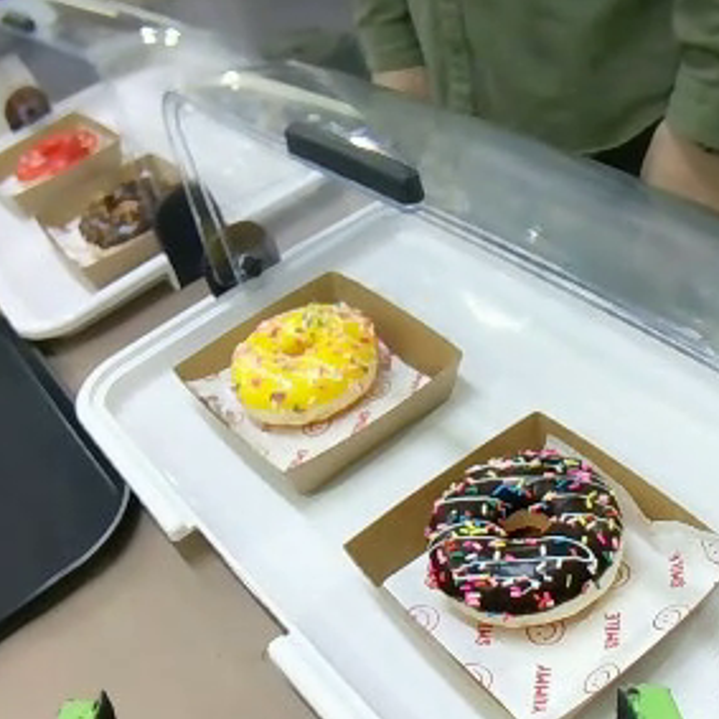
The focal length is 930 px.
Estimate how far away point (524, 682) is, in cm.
38.9
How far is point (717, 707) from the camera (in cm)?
35.7
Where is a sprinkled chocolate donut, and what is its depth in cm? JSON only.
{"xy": [522, 539], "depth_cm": 40.9}
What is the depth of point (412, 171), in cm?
34.2
